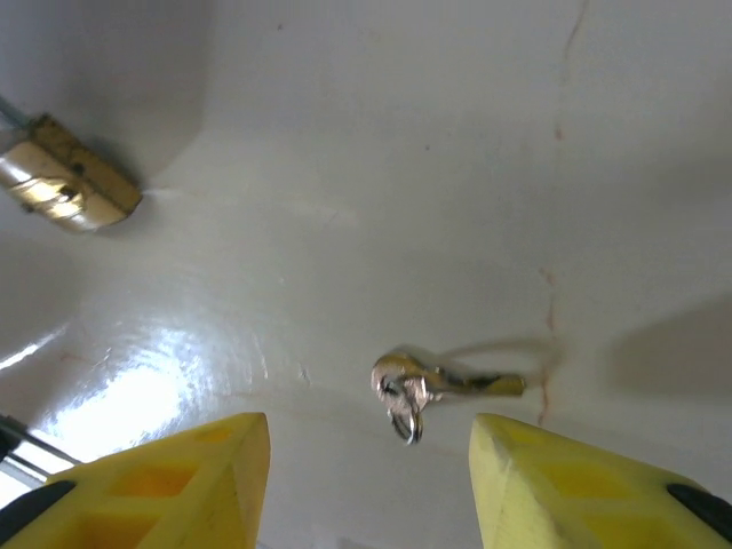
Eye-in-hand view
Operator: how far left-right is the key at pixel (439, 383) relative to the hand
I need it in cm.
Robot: right by 1.6 centimeters
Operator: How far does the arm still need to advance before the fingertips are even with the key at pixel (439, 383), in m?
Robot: 0.011 meters
